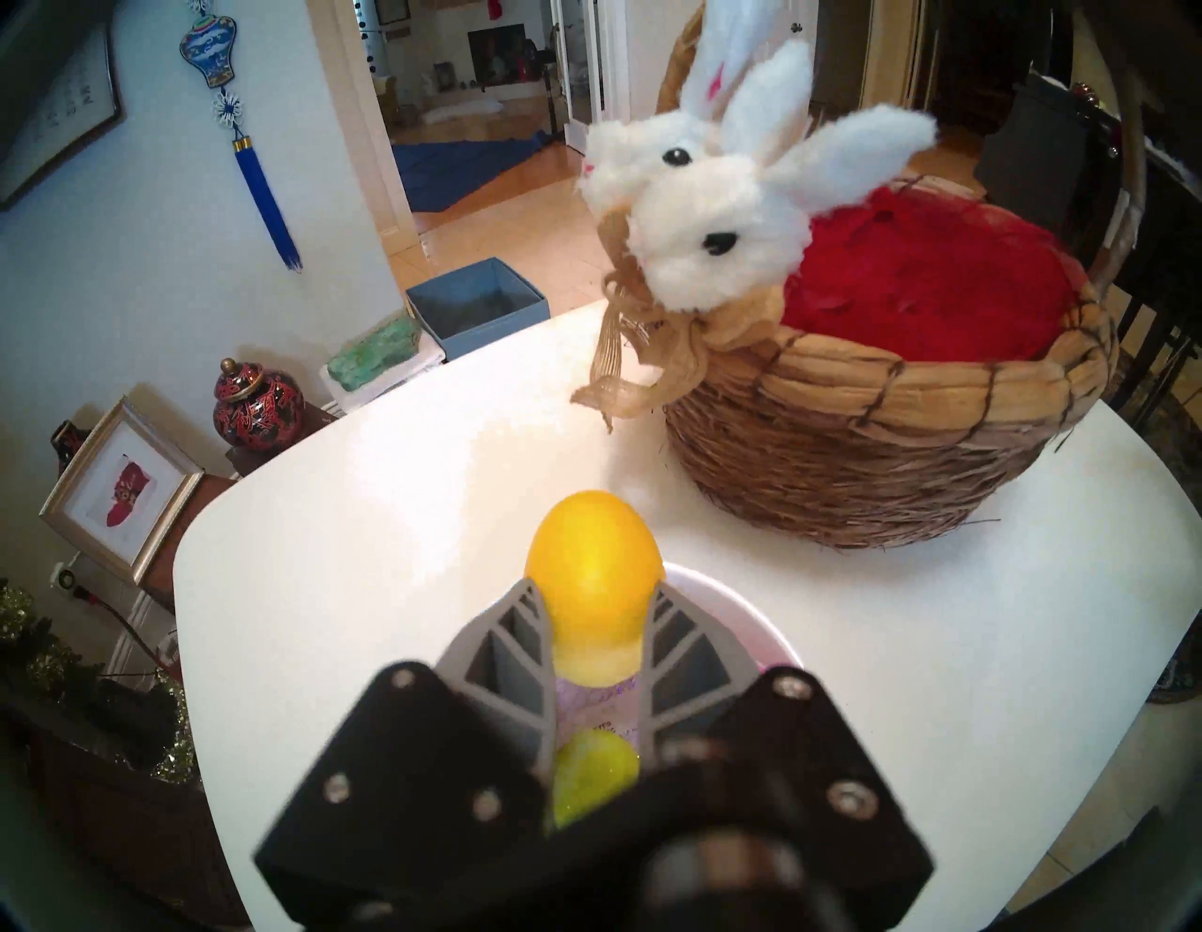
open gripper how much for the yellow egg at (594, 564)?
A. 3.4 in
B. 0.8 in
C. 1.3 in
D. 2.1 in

C

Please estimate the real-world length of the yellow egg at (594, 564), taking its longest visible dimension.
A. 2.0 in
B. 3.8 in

A

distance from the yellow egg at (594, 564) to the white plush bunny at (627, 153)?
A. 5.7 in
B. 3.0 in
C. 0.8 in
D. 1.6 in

A

